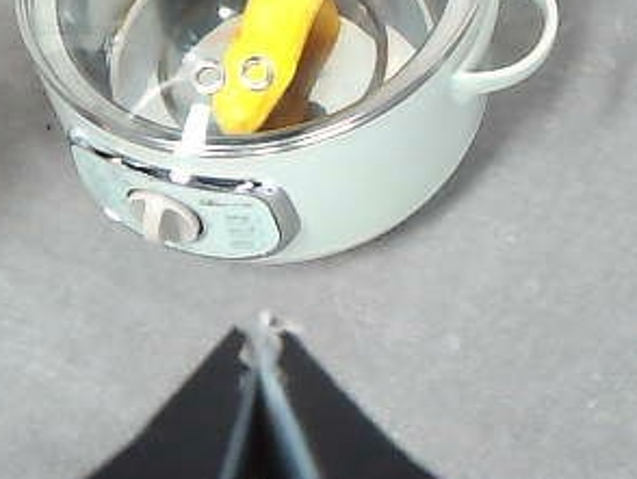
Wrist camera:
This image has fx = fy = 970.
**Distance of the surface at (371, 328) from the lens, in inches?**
approximately 20.8 inches

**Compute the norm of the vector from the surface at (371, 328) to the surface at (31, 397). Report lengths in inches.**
approximately 7.4 inches

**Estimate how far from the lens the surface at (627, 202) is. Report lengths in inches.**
approximately 21.5 inches

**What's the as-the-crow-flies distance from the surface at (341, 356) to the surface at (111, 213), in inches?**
approximately 5.6 inches

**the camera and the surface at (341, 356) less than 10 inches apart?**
no

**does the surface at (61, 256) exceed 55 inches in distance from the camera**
no

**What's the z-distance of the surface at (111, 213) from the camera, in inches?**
approximately 20.0 inches

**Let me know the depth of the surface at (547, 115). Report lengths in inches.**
approximately 22.6 inches

